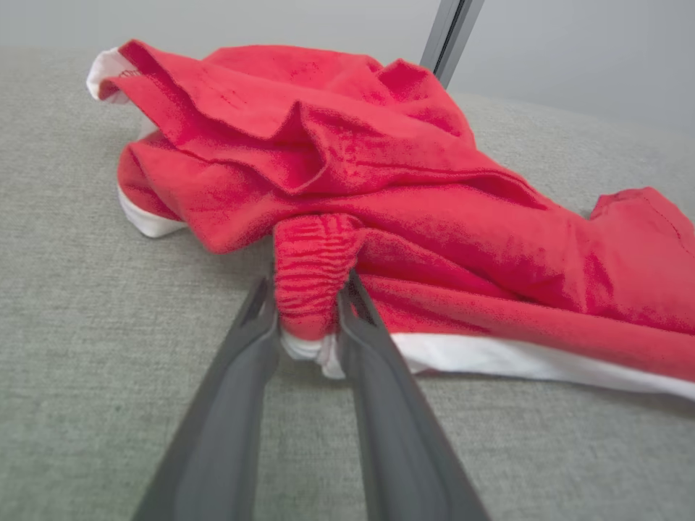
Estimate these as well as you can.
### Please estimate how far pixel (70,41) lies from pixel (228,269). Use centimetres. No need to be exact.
Close to 63 centimetres.

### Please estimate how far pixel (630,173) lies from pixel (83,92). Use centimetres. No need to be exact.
Close to 37 centimetres.

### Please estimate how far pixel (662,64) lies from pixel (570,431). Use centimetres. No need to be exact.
Close to 82 centimetres.

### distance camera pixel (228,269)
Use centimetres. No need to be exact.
Roughly 13 centimetres from the viewpoint.

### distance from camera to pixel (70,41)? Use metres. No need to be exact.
0.49 metres from the camera.

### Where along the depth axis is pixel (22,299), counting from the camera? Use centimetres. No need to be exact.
Looks like 11 centimetres.

